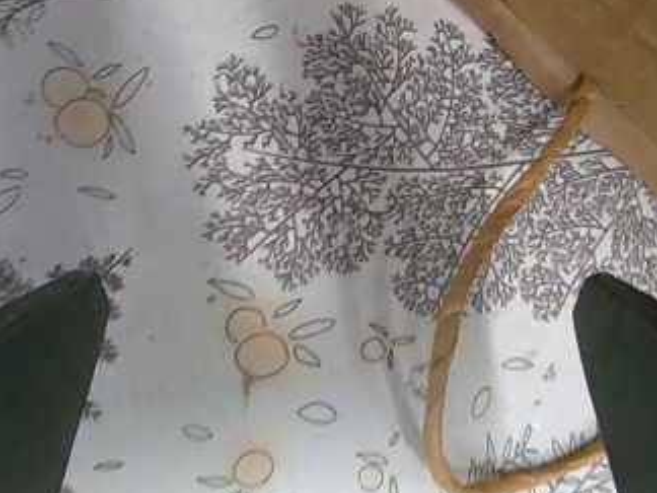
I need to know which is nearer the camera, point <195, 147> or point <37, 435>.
Point <37, 435>.
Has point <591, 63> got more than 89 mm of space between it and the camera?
Yes.
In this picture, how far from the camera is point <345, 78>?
168 mm.
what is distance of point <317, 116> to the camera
167 mm.
